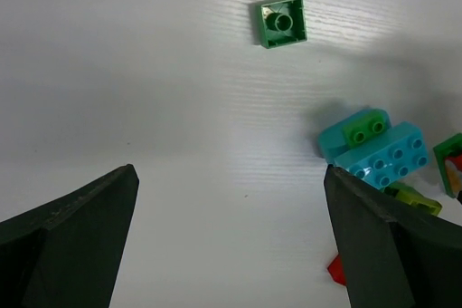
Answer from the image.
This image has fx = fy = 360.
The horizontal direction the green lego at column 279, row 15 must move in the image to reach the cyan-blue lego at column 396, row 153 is right.
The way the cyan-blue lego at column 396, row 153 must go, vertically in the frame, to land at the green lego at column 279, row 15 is up.
